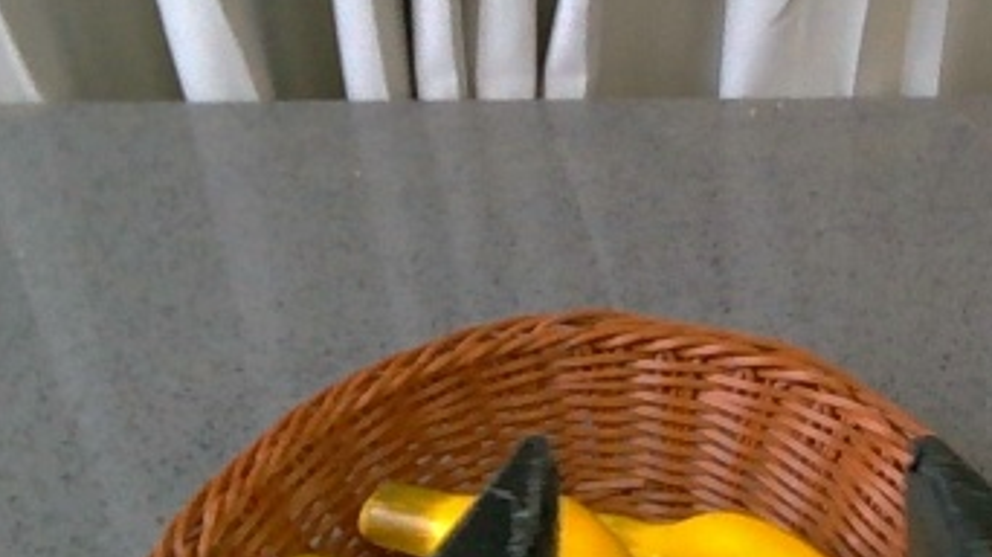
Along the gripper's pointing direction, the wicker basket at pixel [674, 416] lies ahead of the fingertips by 20.7 centimetres.
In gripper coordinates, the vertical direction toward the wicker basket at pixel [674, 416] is down.
